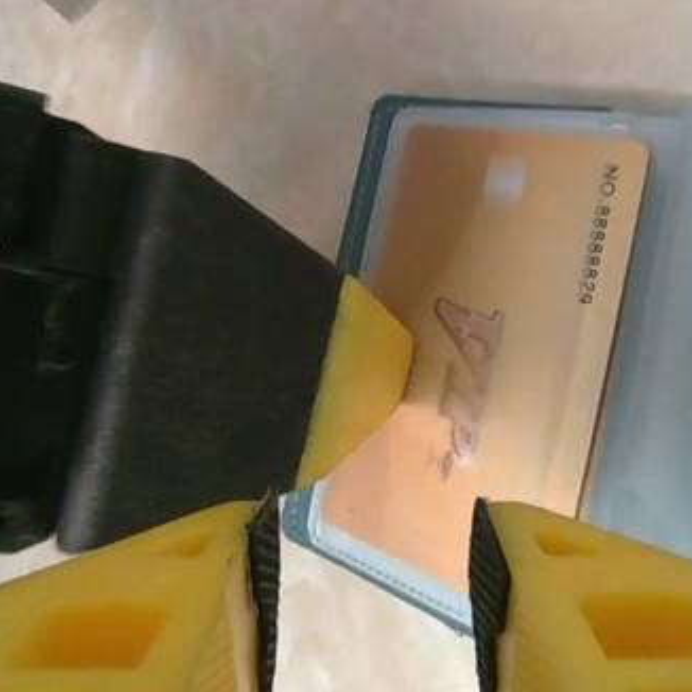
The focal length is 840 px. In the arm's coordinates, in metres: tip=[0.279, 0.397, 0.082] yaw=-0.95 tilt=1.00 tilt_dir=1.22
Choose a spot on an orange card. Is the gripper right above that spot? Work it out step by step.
Orange card: pixel (508, 325)
Where the gripper would land: (614, 528)
Error right in the image ≈ -0.017 m
Error up in the image ≈ 0.035 m
Image right, in the arm's axes = (cos(yaw), sin(yaw)) = (cos(-0.95), sin(-0.95)) = (0.582, -0.813)
Image up, in the arm's axes = (-sin(yaw), cos(yaw)) = (0.813, 0.582)
Move = error right × image right + error up × image up = -0.017 × (0.582, -0.813) + 0.035 × (0.813, 0.582) = (0.019, 0.034) m
Goal = tip + move = (0.279, 0.397) + (0.019, 0.034) = (0.298, 0.431) m
Length of the move = √(0.019² + 0.034²) = 0.039 m
Lined up (within 0.02 m)? 0.039 ≥ 0.02, so no
